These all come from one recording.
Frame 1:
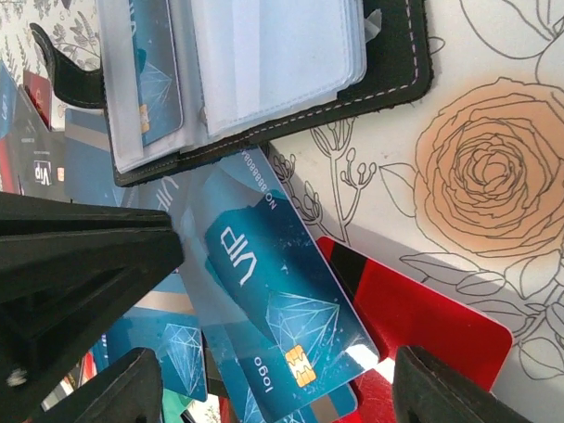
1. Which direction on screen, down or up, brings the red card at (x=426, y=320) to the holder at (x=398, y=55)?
up
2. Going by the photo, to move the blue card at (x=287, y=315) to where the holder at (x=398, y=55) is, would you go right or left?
right
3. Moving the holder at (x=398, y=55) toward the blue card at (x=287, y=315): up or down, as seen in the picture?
down
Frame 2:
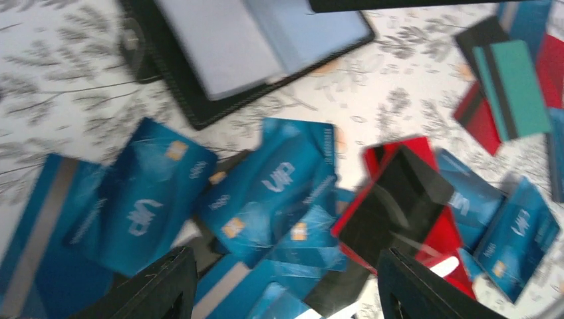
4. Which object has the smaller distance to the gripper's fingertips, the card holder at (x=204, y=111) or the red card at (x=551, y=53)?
card holder
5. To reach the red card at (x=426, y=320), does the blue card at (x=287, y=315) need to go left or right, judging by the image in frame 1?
right
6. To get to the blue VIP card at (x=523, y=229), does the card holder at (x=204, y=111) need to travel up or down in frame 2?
down
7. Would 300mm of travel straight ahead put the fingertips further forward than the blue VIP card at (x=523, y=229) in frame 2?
yes
